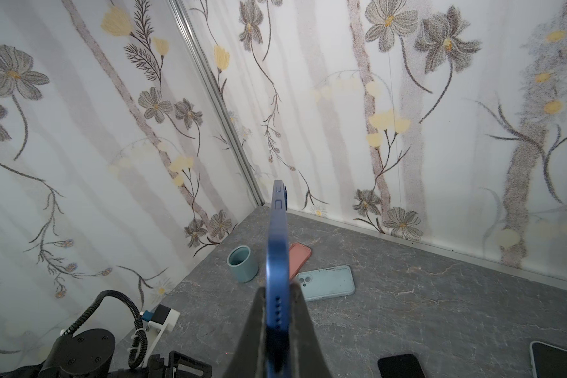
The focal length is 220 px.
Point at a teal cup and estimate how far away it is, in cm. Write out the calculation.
Pixel: (242, 262)
Opposite edges: (230, 270), (254, 257)
Size in pixels = sqrt((254 - 230)^2 + (270 - 257)^2) = 27 px
Physical size: about 7.5 cm
Distance = focal length * physical size / size in pixels = 220 * 7.5 / 27 = 61.1 cm
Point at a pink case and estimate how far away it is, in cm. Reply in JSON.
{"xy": [299, 250], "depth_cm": 69.5}
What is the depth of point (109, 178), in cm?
63.8
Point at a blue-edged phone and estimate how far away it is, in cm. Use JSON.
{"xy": [277, 260], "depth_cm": 7.5}
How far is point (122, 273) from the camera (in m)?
0.685
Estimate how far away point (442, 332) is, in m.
0.420
